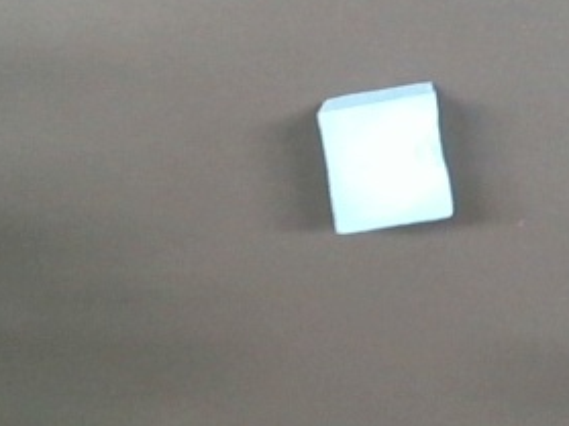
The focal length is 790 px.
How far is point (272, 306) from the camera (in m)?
0.46
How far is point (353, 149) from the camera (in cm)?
38.4
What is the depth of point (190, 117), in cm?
43.9
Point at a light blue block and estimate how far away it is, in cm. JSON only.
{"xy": [390, 180], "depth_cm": 38.7}
